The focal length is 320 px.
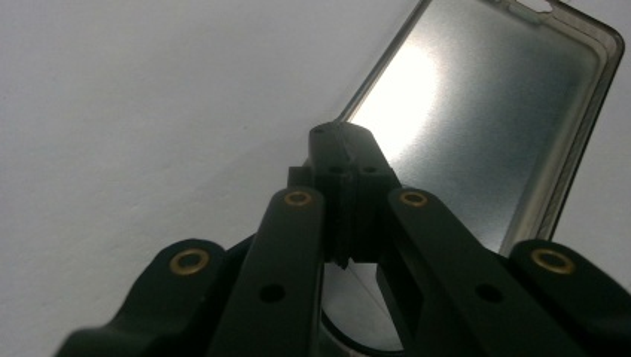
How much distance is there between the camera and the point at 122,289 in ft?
0.33

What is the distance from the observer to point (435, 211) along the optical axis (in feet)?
0.25

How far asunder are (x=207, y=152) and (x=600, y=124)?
0.15 metres

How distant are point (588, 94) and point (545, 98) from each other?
0.02 m

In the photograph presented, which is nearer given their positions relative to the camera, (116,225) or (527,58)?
(116,225)

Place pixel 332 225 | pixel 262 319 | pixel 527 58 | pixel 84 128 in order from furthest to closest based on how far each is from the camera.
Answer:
pixel 527 58, pixel 84 128, pixel 332 225, pixel 262 319

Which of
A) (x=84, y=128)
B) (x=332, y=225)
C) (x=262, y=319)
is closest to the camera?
(x=262, y=319)

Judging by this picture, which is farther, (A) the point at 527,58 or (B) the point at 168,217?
(A) the point at 527,58

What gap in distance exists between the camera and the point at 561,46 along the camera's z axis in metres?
0.14

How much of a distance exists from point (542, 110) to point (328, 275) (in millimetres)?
107

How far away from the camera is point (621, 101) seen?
131mm

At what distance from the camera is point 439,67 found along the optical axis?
130 millimetres

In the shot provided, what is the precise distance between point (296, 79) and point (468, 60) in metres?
0.07

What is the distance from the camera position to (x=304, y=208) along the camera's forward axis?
3.00 inches

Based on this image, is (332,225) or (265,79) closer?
(332,225)

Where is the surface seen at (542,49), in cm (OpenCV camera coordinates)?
(9.7, -5.5, 13.6)

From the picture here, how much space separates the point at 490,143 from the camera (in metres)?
0.12

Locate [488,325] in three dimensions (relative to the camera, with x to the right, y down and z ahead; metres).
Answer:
(0.026, 0.022, 0.047)

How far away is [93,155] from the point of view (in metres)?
0.11

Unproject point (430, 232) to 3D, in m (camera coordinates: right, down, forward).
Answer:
(0.025, 0.012, 0.068)

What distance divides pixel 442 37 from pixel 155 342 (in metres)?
0.14

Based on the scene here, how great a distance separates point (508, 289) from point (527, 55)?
0.398 feet

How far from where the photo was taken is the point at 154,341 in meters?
0.04
